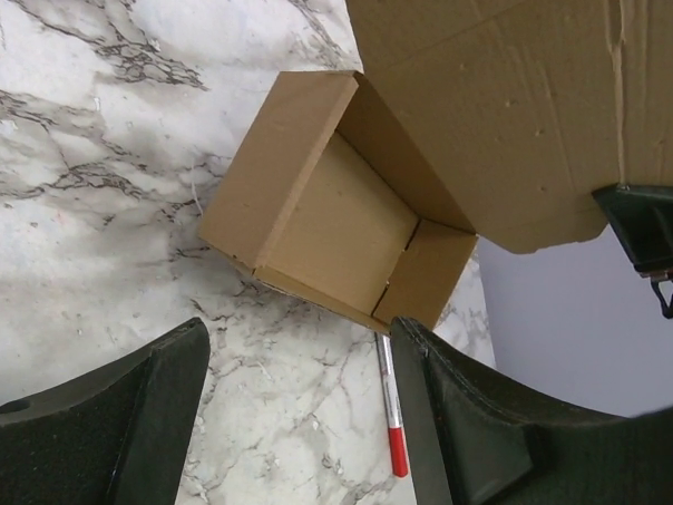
> Given the gripper's current pointing direction, how far ahead of the fingertips is the box @ (x=330, y=206)? Round it.
5 inches
> How far should you strafe to line up with the marker @ (x=399, y=457)? Round it.
3 inches right
> Operator check: the box @ (x=330, y=206) left or right of TCP?
right
